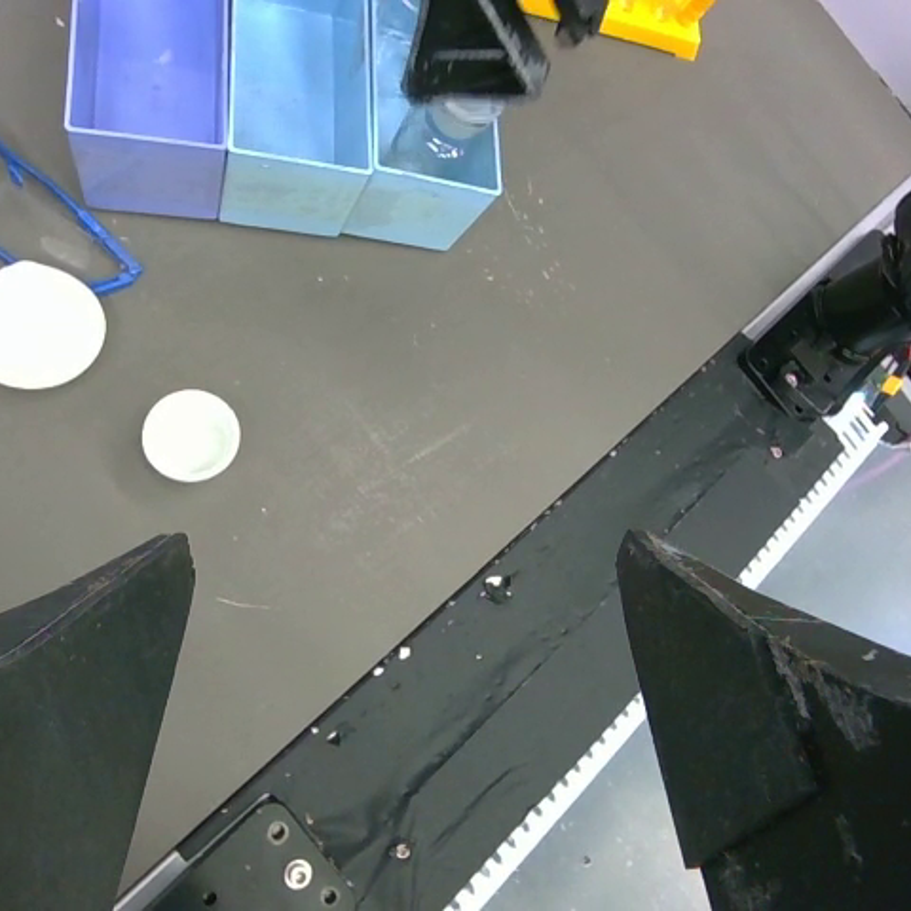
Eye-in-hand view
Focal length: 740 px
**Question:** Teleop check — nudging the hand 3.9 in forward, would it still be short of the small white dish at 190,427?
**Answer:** yes

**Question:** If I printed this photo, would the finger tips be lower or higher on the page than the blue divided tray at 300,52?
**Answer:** lower

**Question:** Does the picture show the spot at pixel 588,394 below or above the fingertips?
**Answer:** above

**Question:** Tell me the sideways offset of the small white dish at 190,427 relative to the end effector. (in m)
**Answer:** 0.104 m left

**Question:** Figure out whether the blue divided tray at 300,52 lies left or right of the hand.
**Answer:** left

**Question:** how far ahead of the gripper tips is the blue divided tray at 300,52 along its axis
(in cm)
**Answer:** 41.7 cm

